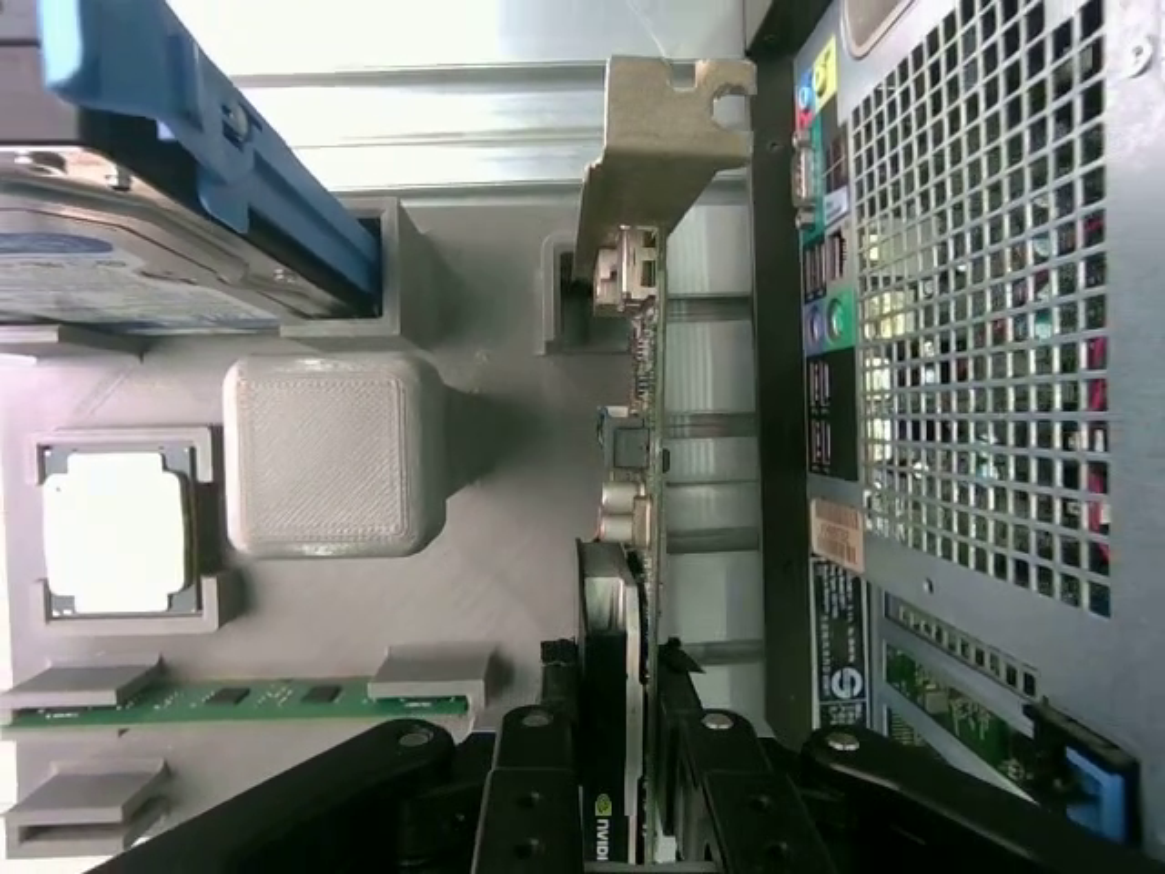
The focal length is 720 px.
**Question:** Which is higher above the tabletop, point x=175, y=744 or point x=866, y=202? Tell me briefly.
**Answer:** Point x=866, y=202 is higher.

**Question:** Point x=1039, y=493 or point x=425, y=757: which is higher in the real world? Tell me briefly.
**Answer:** It's point x=425, y=757.

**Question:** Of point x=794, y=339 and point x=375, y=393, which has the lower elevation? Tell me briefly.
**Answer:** It's point x=794, y=339.

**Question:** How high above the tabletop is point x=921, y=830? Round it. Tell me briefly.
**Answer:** It's 6 inches up.

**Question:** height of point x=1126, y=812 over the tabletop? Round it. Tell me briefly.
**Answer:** It's 6 inches up.

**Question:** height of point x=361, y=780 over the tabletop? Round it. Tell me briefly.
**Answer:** Its height is 6 inches.

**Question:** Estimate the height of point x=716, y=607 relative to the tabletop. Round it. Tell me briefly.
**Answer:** Its height is 0 inches.

